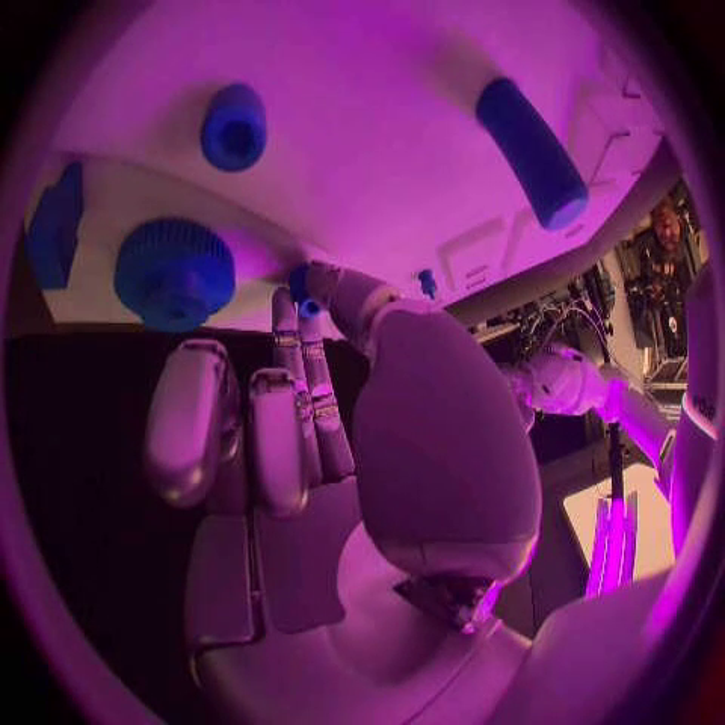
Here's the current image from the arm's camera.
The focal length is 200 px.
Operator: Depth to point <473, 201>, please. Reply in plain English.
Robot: Its depth is about 9.3cm.
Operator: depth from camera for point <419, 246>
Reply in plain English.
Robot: I'd say 12.9cm.
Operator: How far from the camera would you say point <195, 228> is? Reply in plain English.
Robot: Maybe 6.2cm.
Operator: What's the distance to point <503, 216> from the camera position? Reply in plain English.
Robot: Point <503, 216> sits about 10.7cm away.
